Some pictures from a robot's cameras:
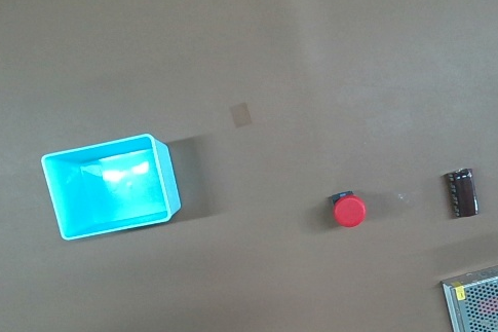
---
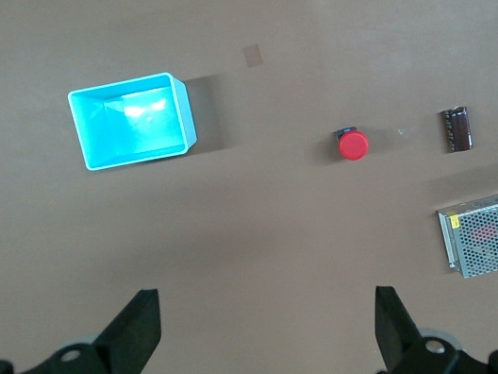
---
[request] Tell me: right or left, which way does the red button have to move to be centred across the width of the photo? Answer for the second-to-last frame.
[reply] Left
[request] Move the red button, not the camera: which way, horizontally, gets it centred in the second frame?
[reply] Left
